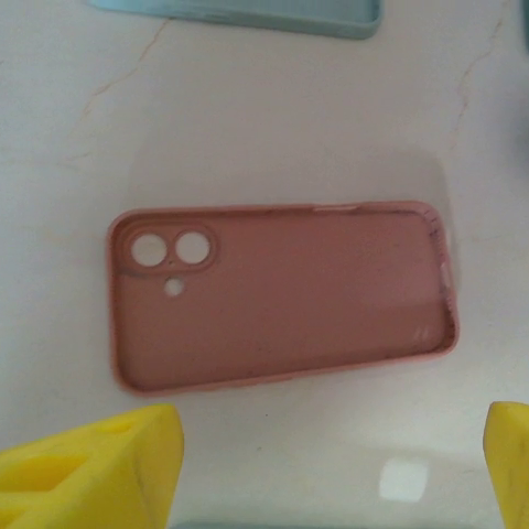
Query: from the fingertips, is the pink phone case located at 281,292 under 200 mm away
Answer yes or no.
Result: Yes.
